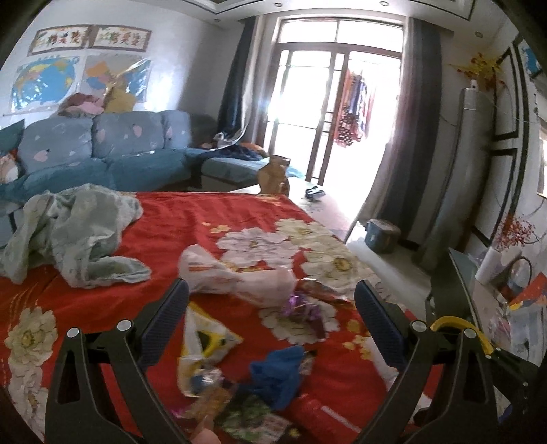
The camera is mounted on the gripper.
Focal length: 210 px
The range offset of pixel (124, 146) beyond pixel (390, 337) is 173 cm.
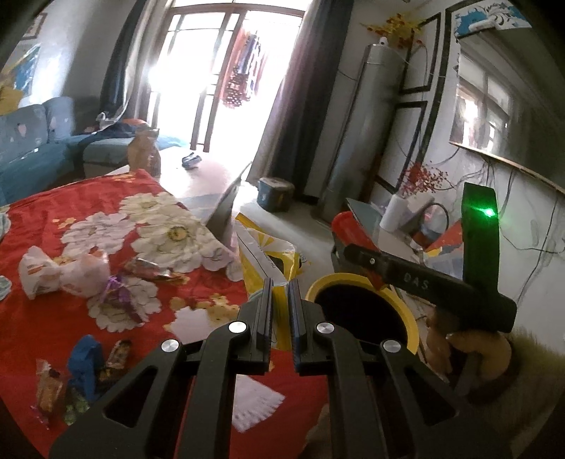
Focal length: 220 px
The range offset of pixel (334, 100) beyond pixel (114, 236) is 142 cm.
